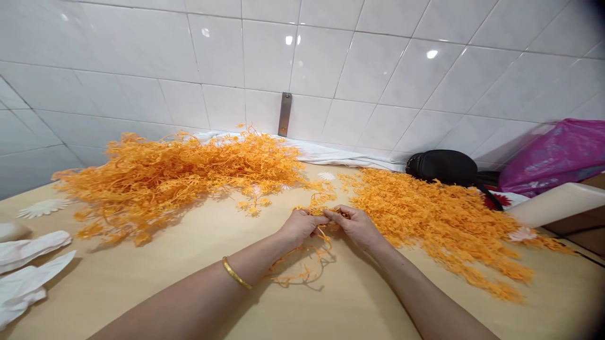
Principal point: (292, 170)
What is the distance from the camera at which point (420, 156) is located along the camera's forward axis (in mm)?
553

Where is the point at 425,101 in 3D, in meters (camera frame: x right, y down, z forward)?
(0.432, -0.299, 0.480)

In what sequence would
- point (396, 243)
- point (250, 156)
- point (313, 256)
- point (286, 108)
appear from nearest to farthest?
point (313, 256)
point (396, 243)
point (250, 156)
point (286, 108)

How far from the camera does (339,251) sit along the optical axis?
10.84 inches

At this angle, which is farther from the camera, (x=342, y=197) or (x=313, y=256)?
(x=342, y=197)

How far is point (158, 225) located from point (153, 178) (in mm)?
138

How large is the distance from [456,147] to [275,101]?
0.742 meters

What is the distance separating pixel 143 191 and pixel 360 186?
21.64 inches

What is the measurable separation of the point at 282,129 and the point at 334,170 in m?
0.285

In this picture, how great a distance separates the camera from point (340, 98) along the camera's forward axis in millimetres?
493

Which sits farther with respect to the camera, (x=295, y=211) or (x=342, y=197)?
(x=342, y=197)

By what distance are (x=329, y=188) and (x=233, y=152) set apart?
12.35 inches

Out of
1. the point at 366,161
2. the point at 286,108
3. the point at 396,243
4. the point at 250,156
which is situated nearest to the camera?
the point at 396,243

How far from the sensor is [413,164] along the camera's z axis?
558mm

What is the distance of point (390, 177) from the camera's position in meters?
0.507

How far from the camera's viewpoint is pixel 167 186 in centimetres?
29.2

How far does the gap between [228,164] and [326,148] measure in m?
0.382

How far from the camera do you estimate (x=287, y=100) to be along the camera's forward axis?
508 millimetres

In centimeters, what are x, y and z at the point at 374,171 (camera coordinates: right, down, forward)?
(31.5, 0.5, 56.5)

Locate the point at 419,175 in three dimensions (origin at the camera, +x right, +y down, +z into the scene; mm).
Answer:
(463, 23, 541)

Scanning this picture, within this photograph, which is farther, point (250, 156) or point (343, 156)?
point (343, 156)

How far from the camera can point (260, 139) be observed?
44.2cm

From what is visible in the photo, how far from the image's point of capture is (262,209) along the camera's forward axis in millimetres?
343
